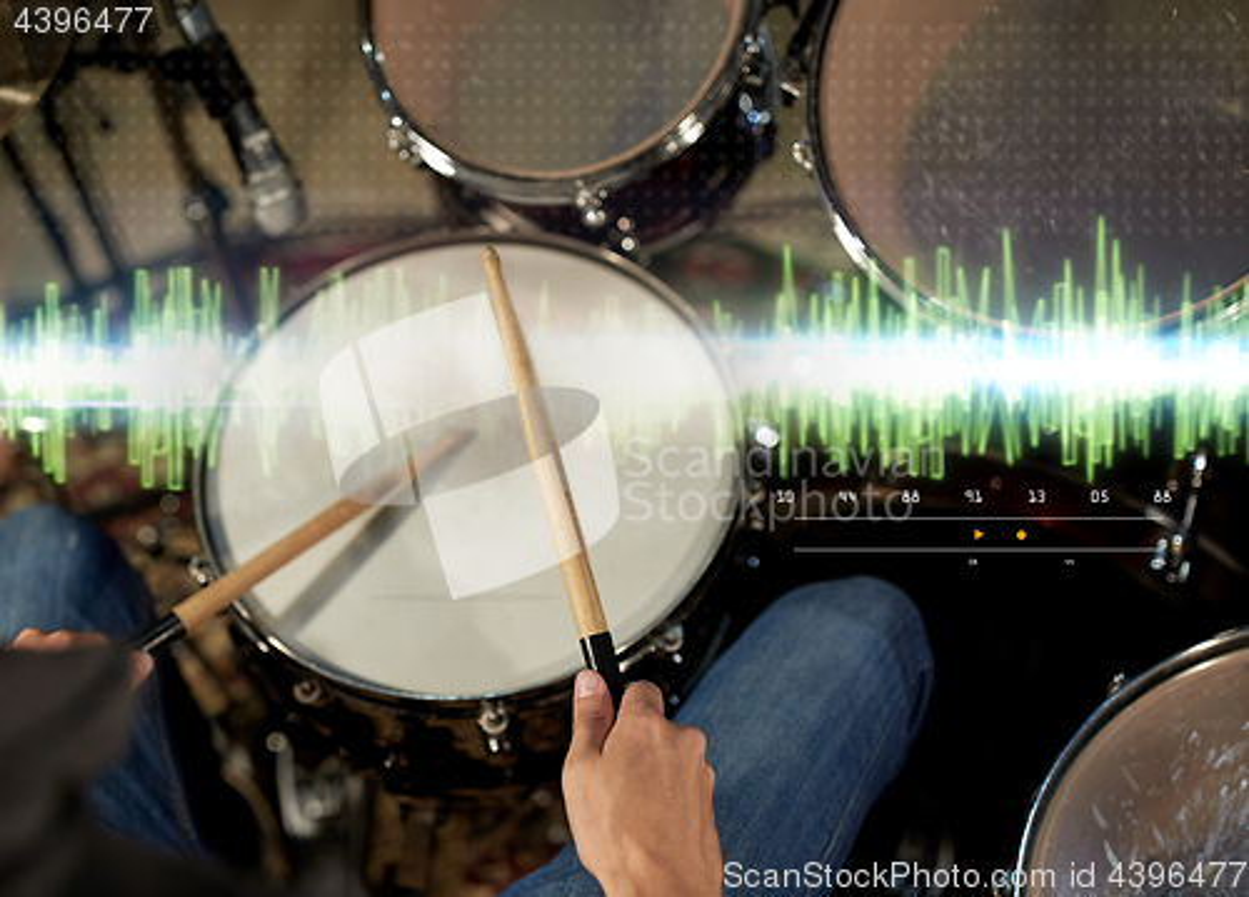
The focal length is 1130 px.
Q: How wide does the snare drum at pixel (460, 555) measure?
A: 36.9 cm
Q: Which of the snare drum at pixel (460, 555) and the wooden drumstick at pixel (553, 490) is at the front, depth-wise?
A: the wooden drumstick
